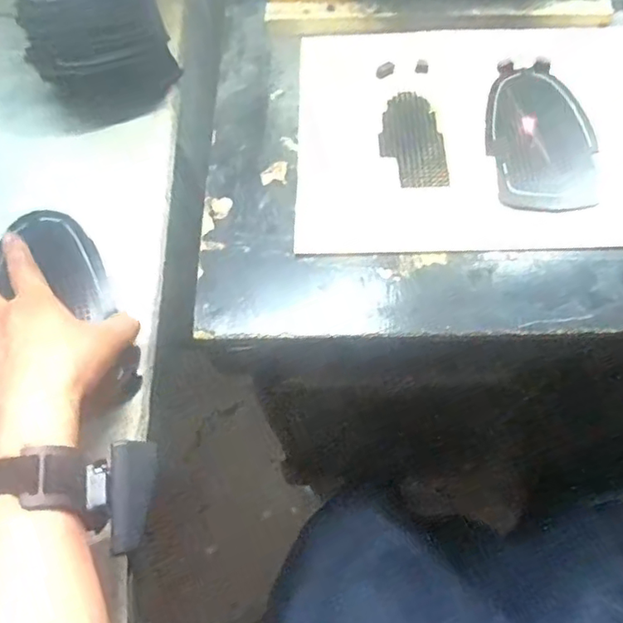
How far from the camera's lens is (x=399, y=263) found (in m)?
0.460

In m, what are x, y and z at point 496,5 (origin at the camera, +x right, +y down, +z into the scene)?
(0.181, -0.298, 0.556)

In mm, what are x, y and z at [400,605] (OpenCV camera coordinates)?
(87, 289, 530)

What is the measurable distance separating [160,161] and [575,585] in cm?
57.6

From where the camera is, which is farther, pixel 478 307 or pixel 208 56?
pixel 208 56

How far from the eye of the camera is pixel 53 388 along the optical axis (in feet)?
1.207

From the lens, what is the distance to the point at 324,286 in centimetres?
45.8

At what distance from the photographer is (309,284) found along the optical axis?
0.460 m

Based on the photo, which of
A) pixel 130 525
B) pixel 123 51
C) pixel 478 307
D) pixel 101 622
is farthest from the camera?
pixel 123 51

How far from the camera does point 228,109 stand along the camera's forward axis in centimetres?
55.2

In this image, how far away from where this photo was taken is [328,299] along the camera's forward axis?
45.4 cm

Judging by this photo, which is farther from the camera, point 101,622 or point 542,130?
point 542,130

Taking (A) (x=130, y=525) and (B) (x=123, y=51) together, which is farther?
(B) (x=123, y=51)

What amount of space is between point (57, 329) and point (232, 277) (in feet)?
0.440

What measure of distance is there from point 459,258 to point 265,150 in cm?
20.2

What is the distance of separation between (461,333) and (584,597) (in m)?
0.306

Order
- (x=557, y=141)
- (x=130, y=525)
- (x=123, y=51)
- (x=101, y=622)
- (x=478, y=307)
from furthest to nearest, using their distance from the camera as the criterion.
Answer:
(x=123, y=51) > (x=557, y=141) > (x=478, y=307) > (x=130, y=525) > (x=101, y=622)

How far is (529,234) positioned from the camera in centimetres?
46.5

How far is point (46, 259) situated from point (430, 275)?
0.306 metres

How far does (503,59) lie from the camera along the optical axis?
1.796ft

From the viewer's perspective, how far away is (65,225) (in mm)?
481

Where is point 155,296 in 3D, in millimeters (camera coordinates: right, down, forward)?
(-135, -12, 503)

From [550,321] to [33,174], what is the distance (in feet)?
1.622
